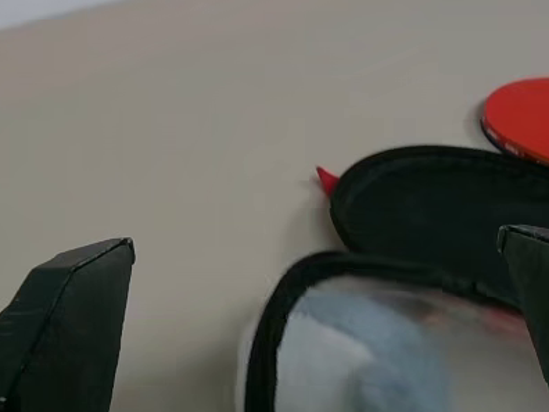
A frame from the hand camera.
Seen from the camera, the point at x=350, y=239 lies further off than the point at x=110, y=341 by about 19.4 centimeters.
In this image, the depth of the point at x=287, y=319 is roughly 14.6 centimeters.
The distance from the camera to the point at x=309, y=174 is 34.5 centimeters.
The estimated depth of the point at x=456, y=175 from the camera is 34.4 centimeters.
Measured from the camera, the point at x=320, y=335 is 15.6 centimeters away.
